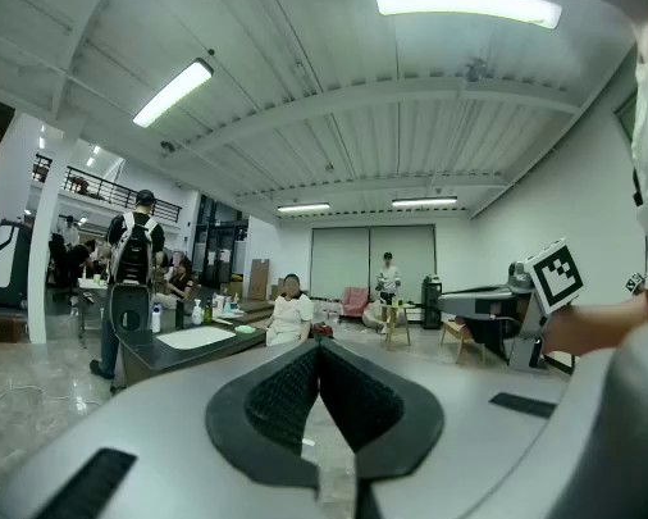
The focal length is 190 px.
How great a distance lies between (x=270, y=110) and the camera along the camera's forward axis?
5.501 feet

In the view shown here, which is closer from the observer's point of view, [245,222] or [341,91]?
[341,91]

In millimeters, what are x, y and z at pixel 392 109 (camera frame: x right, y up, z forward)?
(736, 1556, 1636)

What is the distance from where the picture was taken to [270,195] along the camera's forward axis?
12.925ft

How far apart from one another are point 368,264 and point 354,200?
175.7 cm

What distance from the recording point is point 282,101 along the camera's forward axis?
160.0 centimetres

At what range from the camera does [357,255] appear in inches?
204.56

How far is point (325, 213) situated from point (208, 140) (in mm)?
3685

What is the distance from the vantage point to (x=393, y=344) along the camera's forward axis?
3237mm

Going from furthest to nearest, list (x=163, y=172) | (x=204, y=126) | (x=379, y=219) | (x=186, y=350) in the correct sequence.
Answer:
1. (x=379, y=219)
2. (x=163, y=172)
3. (x=204, y=126)
4. (x=186, y=350)

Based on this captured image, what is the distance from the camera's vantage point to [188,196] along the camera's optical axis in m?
5.890

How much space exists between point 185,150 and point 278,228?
3683 millimetres

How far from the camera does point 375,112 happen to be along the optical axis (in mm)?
1702

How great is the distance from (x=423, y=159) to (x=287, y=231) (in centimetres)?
416.6

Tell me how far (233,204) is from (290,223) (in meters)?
1.925

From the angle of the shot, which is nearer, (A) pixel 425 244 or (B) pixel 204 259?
(A) pixel 425 244

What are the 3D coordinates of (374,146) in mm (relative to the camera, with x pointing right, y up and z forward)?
(693, 1505, 2313)

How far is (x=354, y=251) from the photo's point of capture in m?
5.229

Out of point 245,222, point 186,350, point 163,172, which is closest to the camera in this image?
point 186,350

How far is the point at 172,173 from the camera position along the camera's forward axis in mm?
2555

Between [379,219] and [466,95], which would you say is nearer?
[466,95]

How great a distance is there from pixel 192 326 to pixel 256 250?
197.83 inches

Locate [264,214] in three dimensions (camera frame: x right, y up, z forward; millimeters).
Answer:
(-1655, 1237, 5129)
